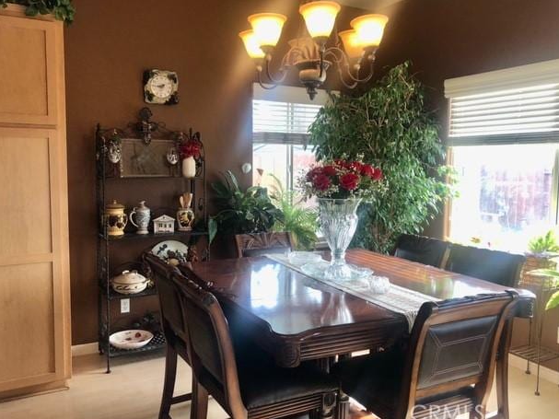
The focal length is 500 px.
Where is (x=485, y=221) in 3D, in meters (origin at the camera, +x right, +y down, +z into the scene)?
(1.61, 0.09, 3.88)

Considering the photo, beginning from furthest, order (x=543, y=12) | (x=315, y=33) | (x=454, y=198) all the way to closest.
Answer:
(x=454, y=198)
(x=543, y=12)
(x=315, y=33)

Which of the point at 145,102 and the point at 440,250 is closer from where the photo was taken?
the point at 440,250

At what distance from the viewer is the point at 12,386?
9.67ft

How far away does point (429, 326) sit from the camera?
1731 millimetres

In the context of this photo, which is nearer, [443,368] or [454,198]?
[443,368]

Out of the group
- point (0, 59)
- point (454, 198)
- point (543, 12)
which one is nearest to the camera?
point (0, 59)

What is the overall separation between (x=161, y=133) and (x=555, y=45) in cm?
281

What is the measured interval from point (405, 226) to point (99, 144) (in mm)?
2422

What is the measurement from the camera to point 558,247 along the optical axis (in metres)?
3.22

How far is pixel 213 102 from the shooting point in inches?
158

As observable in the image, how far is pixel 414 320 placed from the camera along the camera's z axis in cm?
176

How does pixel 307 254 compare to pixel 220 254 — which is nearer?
pixel 307 254

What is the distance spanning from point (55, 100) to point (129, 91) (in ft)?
2.68

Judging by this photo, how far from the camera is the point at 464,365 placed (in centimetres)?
191

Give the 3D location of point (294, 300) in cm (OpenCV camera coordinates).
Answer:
(6, 39, 214)

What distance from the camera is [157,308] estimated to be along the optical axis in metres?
3.96

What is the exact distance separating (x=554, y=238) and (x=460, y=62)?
1.54 metres

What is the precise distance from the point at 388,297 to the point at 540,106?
205 cm

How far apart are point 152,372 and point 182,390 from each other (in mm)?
352

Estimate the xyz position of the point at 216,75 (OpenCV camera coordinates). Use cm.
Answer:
(-51, -108, 400)

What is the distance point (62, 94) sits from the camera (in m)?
2.97

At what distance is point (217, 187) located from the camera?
13.1 feet
